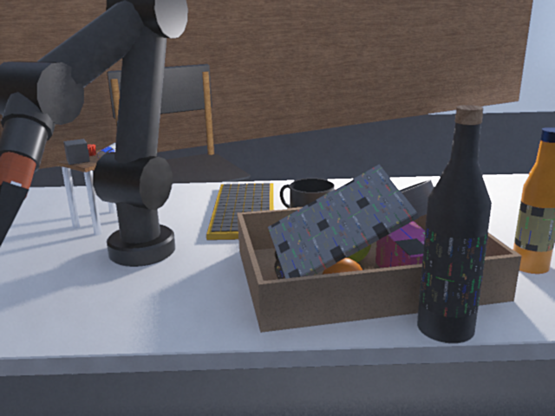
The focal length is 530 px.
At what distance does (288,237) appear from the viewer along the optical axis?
0.809 metres

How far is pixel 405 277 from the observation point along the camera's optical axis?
73.0cm

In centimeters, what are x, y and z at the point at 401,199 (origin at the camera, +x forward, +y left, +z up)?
(75.0, -17.7, 1.2)

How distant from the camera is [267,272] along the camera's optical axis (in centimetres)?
87.3

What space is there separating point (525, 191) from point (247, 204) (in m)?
0.545

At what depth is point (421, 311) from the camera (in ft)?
2.308

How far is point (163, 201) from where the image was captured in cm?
91.5

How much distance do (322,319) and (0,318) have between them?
0.467 metres

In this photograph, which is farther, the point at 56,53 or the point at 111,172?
the point at 111,172

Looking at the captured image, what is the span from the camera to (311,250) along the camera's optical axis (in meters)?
0.764

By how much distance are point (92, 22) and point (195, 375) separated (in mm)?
1160

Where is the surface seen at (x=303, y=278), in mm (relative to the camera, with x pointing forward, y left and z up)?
(704, -35, -95)

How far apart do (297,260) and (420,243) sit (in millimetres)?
192

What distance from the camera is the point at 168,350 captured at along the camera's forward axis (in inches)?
27.03

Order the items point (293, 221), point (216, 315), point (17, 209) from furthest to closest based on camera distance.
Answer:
point (293, 221) > point (216, 315) > point (17, 209)

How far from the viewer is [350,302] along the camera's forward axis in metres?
0.728

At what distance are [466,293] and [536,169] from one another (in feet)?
0.922

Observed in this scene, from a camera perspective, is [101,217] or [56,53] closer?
[56,53]

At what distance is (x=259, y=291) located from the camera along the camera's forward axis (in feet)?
2.284

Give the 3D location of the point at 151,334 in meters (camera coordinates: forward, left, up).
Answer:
(0.722, 0.173, -0.173)

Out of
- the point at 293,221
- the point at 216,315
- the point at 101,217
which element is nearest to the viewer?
the point at 216,315

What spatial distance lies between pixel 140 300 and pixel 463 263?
473 millimetres
